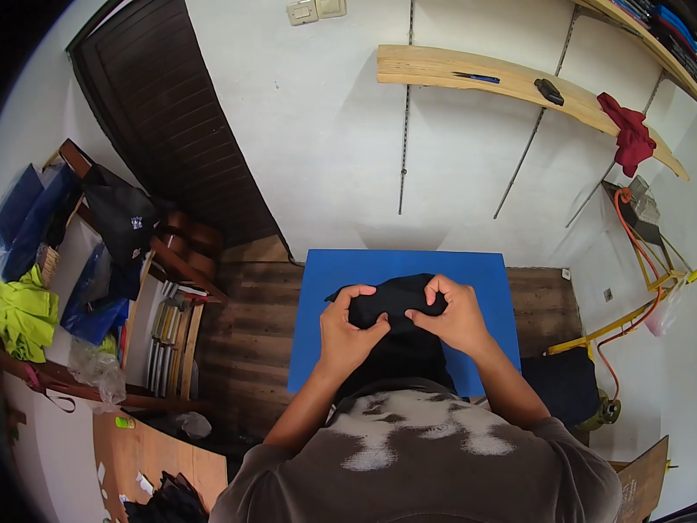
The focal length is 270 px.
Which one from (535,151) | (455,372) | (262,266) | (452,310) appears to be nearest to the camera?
(452,310)

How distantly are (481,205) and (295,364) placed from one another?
3.542 ft

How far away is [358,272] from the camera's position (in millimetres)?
862

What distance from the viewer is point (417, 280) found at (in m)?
0.447

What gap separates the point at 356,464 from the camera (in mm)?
215

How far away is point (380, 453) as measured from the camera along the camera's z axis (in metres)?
0.229

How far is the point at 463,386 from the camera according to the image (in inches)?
26.07

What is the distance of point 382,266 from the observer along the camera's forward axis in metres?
0.871

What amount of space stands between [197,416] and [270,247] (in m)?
1.346

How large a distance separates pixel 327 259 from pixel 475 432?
71.3cm

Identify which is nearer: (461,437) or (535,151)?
(461,437)

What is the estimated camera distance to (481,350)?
0.350 meters

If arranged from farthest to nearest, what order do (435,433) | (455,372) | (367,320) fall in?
(455,372), (367,320), (435,433)

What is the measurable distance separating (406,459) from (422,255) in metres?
0.730

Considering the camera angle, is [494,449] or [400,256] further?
[400,256]

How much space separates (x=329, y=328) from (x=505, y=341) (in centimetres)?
60.1

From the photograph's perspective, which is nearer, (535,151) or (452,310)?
(452,310)

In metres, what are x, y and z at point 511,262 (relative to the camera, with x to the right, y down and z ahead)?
(1.089, -0.006, 1.566)

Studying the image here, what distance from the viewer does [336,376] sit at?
0.379 metres

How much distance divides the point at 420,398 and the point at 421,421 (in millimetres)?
83

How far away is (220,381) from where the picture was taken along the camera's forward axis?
147.4cm

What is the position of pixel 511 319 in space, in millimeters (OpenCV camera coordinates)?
(516, 182, 724)

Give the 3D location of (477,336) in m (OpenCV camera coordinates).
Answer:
(0.189, 0.109, 0.350)
